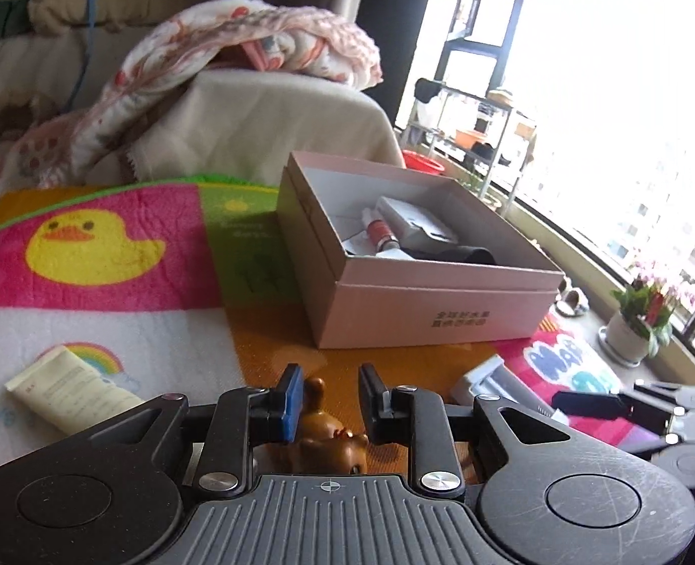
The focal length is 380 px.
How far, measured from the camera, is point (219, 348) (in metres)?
0.21

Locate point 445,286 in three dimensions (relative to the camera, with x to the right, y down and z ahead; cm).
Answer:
(6.2, 0.3, 23.4)

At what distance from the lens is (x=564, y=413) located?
22.3 cm

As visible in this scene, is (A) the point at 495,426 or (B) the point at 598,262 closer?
(A) the point at 495,426

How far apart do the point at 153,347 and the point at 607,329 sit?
73.30 inches

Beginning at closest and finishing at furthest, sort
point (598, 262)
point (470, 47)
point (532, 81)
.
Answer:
point (598, 262) < point (532, 81) < point (470, 47)

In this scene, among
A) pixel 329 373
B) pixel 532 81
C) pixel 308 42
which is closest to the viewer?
pixel 329 373

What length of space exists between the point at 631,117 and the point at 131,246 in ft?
8.23

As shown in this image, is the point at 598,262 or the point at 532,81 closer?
the point at 598,262

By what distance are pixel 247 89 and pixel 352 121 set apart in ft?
0.46

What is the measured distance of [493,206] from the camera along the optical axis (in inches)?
87.92

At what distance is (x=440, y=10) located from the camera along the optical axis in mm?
2591

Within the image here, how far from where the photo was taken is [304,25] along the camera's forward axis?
1.308 ft

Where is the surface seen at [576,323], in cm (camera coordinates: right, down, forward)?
(110.2, 19.6, 156.3)

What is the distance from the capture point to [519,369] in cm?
26.9

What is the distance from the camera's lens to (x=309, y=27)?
40.5 cm

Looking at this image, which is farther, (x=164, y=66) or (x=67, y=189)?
(x=164, y=66)

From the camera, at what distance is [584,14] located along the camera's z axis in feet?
5.26

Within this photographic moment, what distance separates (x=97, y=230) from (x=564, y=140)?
260.7 cm

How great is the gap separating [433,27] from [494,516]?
3.68m

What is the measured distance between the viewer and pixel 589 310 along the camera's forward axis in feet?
5.62

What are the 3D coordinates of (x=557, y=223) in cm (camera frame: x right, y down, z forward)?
(128.8, -35.4, 203.4)

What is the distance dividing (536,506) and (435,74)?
3503mm
